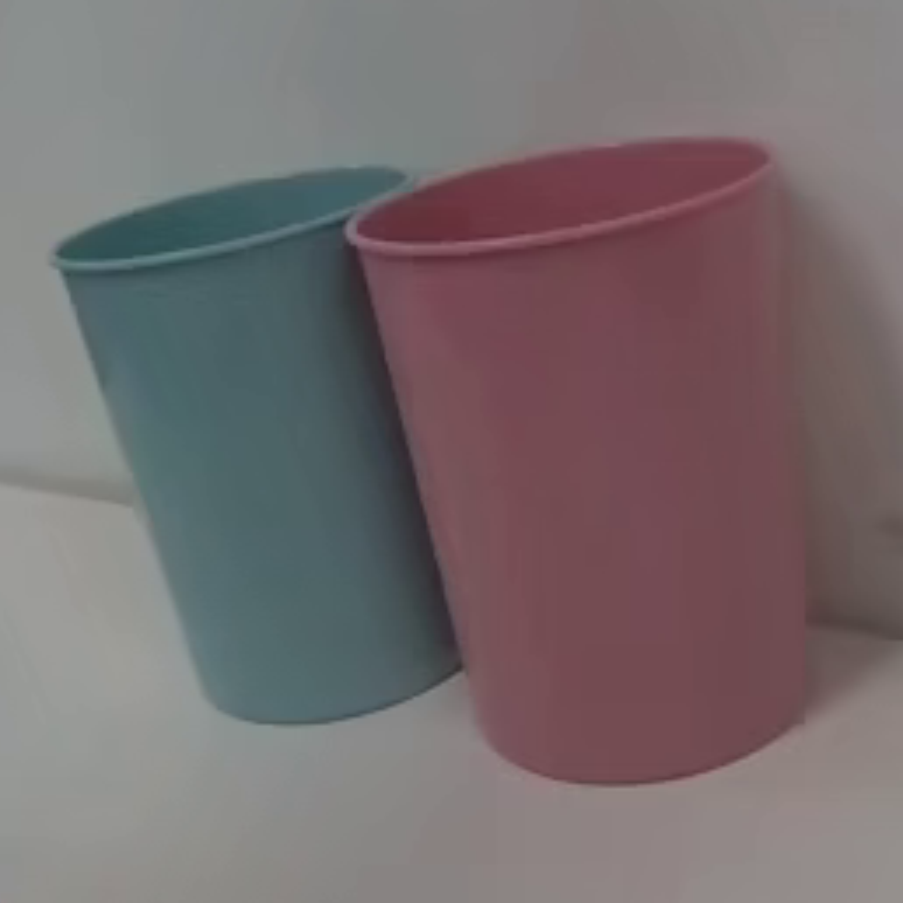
Prompt: What's the z-distance of the light blue bin at <264, 449> from the camera?
Response: 22.8 inches.

Prompt: What is the depth value of the pink bin at <596, 463>?
Response: 19.2 inches.

Prompt: Find the distance between the light blue bin at <264, 449> and the pink bin at <596, 463>.
Response: 6.4 inches.

Prompt: narrower than 4 inches, the pink bin at <596, 463>?
Response: No.

